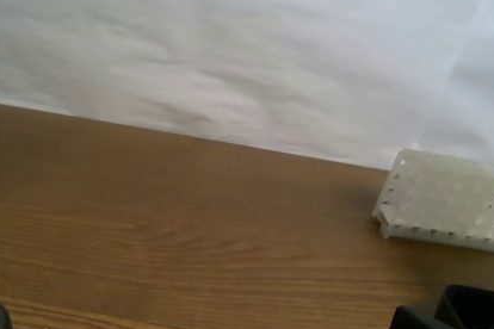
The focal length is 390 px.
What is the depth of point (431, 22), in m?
0.525
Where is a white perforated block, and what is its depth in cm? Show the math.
Location: (456, 202)
Edges: (463, 246), (477, 162)
Size in the image = √((477 − 463)² + (246 − 162)²) = 85 px
True size ≈ 10.2 cm
Distance = focal length × true size / size in the image = 390 × 10.2 / 85 = 46.8 cm
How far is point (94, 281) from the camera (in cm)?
33.9
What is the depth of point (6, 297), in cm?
31.0
